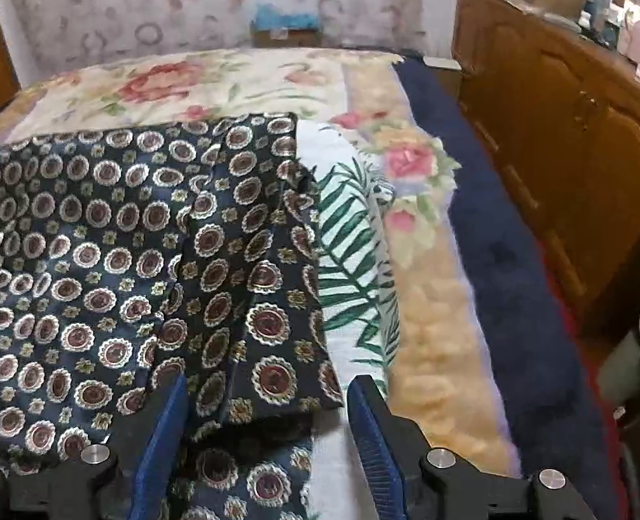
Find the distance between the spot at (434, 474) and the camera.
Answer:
3in
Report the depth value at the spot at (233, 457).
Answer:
5in
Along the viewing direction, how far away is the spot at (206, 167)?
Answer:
8in
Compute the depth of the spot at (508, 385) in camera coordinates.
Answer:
17in
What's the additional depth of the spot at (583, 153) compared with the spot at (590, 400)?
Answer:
22in
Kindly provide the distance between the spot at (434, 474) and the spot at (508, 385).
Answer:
17in
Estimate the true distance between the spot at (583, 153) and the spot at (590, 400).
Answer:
35in
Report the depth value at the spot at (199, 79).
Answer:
41in
